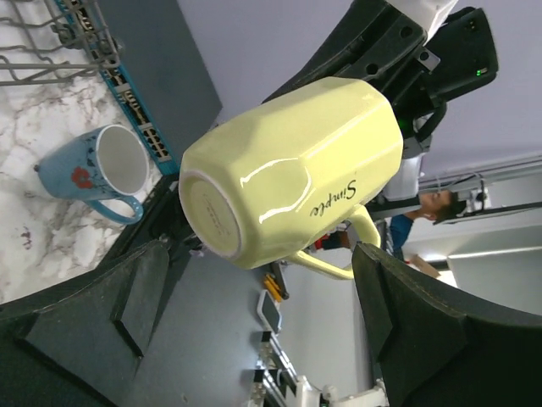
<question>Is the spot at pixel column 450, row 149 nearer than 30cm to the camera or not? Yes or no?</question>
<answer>No.</answer>
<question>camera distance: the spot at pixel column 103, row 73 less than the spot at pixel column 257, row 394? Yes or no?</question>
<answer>Yes.</answer>
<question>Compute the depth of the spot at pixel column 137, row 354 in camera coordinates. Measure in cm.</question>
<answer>11.5cm.</answer>
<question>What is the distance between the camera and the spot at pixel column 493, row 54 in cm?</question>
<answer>25.9cm.</answer>
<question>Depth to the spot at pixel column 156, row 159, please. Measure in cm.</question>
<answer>59.9cm.</answer>
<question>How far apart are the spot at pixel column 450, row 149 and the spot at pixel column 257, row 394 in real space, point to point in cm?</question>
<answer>76.3cm.</answer>
